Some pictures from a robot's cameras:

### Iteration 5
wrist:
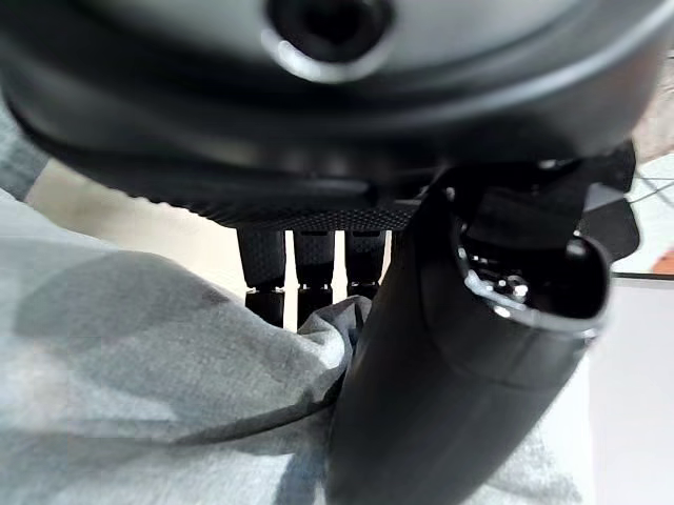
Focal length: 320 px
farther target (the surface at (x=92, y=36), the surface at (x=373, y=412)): The surface at (x=373, y=412).
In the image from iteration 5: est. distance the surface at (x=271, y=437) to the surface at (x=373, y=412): 2.7 centimetres.

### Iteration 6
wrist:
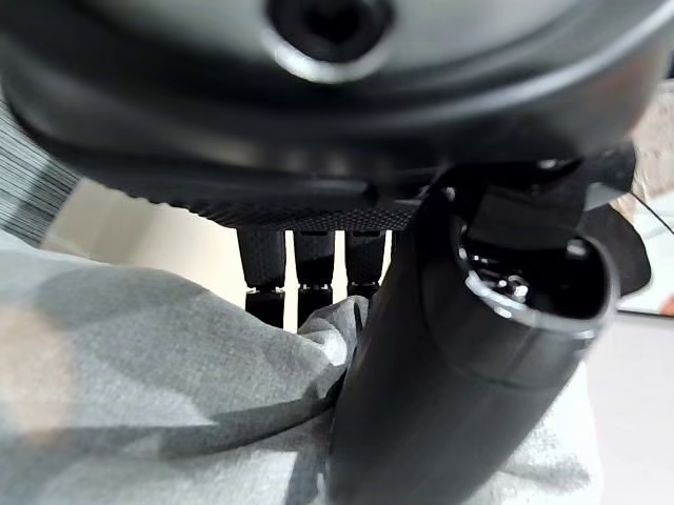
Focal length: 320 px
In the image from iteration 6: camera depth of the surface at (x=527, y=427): 7.3 centimetres.
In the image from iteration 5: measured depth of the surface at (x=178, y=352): 8.8 centimetres.
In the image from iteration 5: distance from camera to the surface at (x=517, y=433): 7.2 centimetres.
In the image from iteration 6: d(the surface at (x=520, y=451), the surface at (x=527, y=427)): 2.9 centimetres.
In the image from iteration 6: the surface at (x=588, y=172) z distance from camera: 6.3 centimetres.
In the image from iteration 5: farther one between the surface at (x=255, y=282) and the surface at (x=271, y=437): The surface at (x=255, y=282).
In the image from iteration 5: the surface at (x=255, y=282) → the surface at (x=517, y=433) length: 11.7 centimetres.
